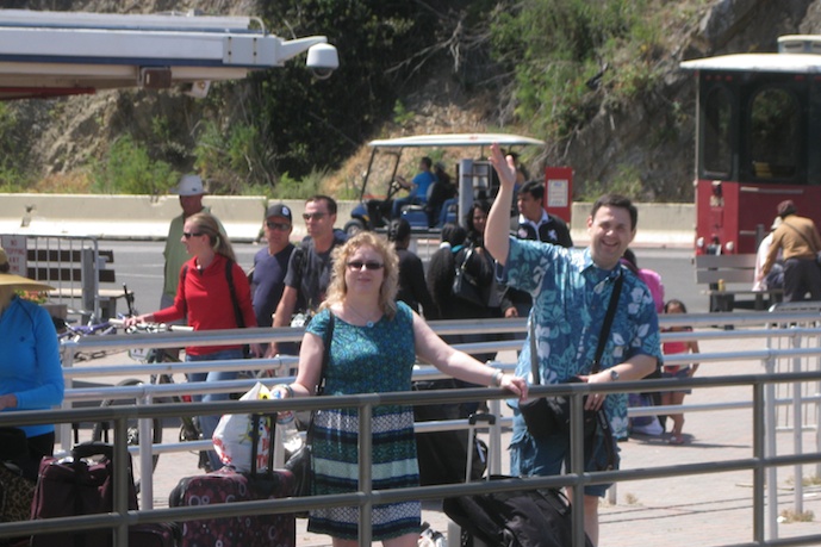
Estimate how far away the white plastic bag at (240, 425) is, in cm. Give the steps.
Opposite edges: (261, 383), (258, 472)
Actual size ~ 33.3 cm
Apparent size = sqrt((261 - 258)**2 + (472 - 383)**2) = 89 px
Focal length ~ 3330 px
Depth = focal length * actual size / apparent size = 3330 * 33.3 / 89 = 1245.9 cm
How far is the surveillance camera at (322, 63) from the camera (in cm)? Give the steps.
Opposite edges: (321, 42), (321, 79)
Actual size ~ 31.8 cm
Apparent size = 79 - 42 = 37 px
Depth = focal length * actual size / apparent size = 3330 * 31.8 / 37 = 2862.0 cm
